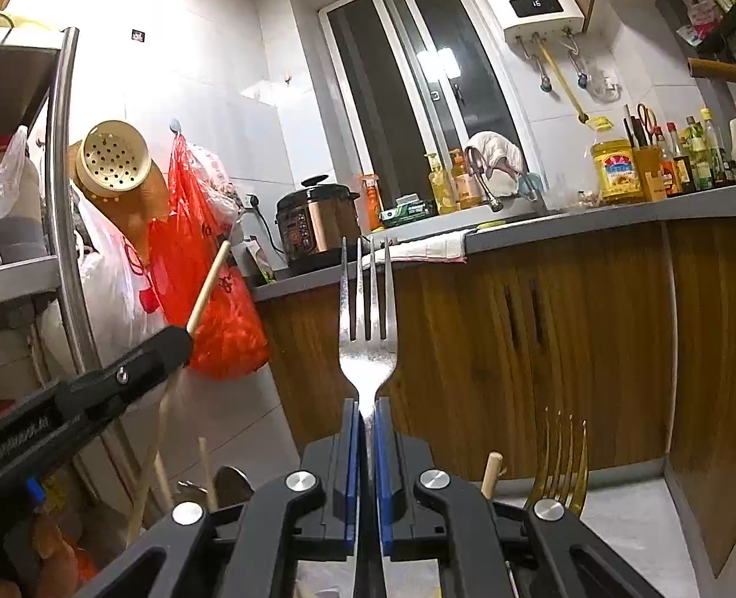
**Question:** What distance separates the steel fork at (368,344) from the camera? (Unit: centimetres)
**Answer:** 14.4 cm

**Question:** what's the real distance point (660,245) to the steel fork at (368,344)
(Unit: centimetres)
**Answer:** 86.9 cm

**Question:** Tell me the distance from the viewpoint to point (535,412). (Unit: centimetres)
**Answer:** 84.1 cm

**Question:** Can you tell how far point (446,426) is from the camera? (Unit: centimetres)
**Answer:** 94.8 cm

